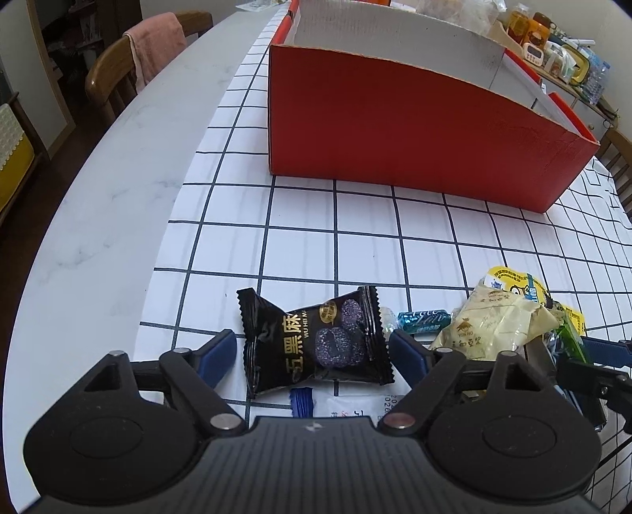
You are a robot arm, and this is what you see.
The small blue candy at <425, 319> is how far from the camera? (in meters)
0.161 meters.
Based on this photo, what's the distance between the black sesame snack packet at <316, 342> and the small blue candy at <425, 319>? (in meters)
0.067 meters.
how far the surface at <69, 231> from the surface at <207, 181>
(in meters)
0.134 meters.
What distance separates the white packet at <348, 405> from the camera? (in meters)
0.150 meters.
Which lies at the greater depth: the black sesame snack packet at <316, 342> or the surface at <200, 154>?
The surface at <200, 154>.
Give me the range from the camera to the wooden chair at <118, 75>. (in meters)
0.396 meters.
